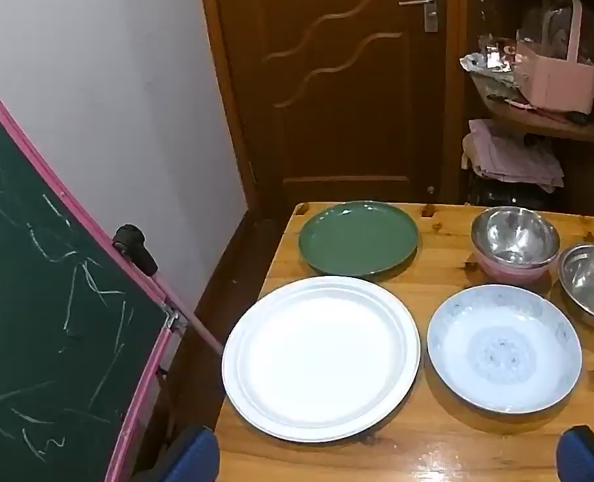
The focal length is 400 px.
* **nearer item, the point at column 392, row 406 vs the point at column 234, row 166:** the point at column 392, row 406
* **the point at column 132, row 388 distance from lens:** 61.4 centimetres
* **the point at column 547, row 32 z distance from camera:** 73.8 centimetres
